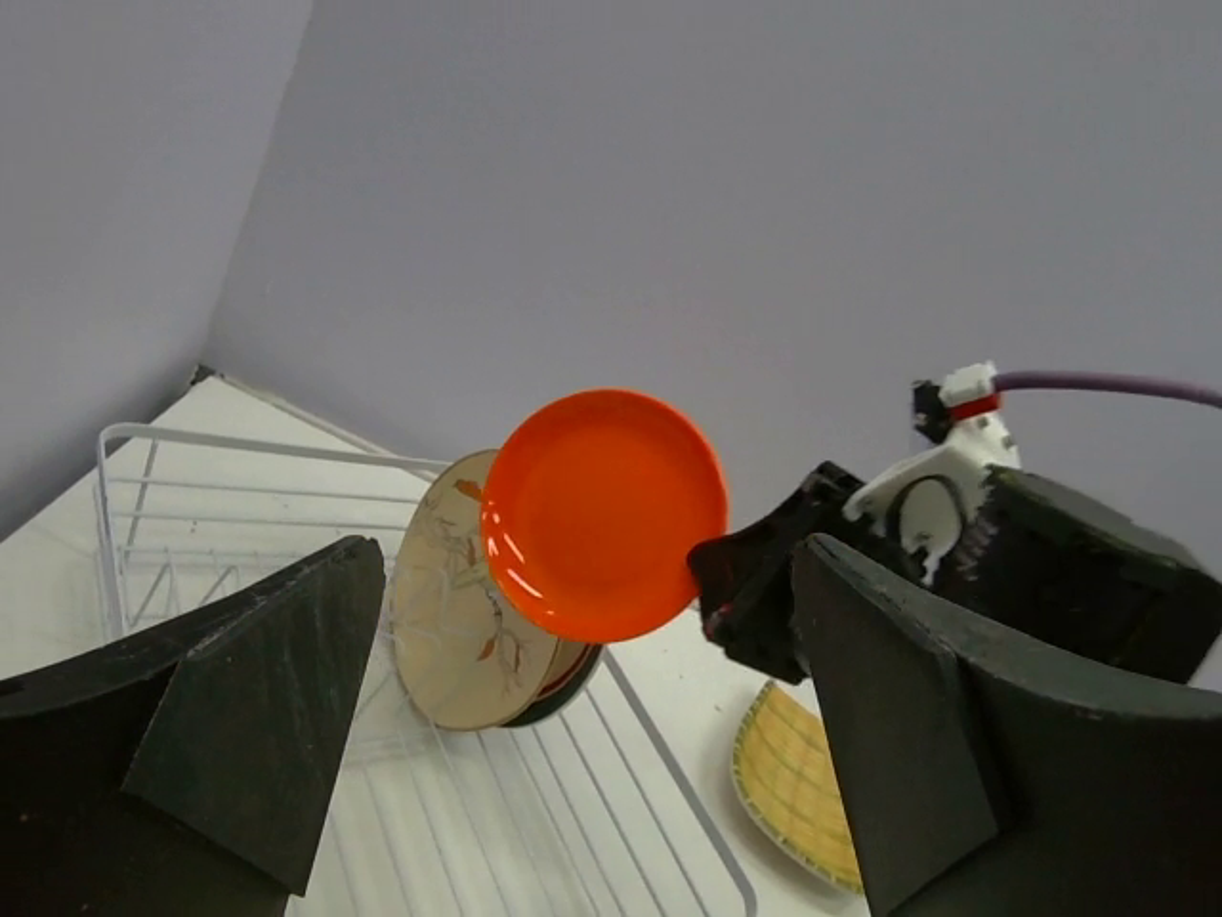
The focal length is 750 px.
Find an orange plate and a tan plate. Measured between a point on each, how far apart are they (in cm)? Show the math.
Orange plate: at (604, 488), depth: about 45.5 cm
Tan plate: at (472, 660), depth: about 52.4 cm
Offset across the image: about 15.4 cm
Depth offset = 52.4 - 45.5 = 6.9 cm
Distance = sqrt(offset across the image^2 + depth offset^2) = sqrt(15.4^2 + 6.9^2) = 16.9 cm
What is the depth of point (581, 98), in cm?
63.7
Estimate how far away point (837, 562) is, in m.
0.127
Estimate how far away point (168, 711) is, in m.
0.079
